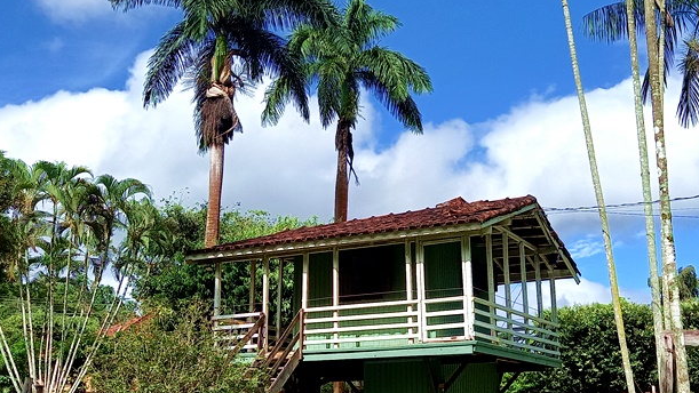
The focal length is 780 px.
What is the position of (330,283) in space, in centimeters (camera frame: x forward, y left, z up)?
(2001, 49, -225)

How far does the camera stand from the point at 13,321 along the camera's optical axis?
108 feet

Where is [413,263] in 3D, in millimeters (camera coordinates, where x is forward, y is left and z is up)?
(18872, -1561, -1629)

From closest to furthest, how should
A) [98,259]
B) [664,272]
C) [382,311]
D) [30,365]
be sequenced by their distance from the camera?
[664,272]
[382,311]
[30,365]
[98,259]

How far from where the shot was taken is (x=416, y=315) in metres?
17.1

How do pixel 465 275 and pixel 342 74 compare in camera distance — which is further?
pixel 342 74

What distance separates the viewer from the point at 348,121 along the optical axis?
30.7 meters

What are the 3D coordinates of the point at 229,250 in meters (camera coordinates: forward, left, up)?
(19.59, 2.98, -1.36)

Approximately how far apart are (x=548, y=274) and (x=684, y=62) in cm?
701

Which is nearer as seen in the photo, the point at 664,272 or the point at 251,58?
the point at 664,272

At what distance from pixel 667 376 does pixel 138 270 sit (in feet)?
102

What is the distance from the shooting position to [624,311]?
2827cm

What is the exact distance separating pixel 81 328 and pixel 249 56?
36.9 ft

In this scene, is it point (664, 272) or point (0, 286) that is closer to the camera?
point (664, 272)

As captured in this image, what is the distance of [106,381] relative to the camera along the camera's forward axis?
36.9 feet

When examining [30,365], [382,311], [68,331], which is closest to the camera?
[382,311]

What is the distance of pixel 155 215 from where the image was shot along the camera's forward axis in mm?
27845

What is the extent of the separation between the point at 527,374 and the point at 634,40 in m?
19.5

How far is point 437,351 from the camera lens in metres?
16.3

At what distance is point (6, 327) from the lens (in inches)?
1246

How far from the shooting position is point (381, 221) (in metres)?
19.3

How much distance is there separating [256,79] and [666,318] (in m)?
20.4

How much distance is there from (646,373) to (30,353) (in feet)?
68.4
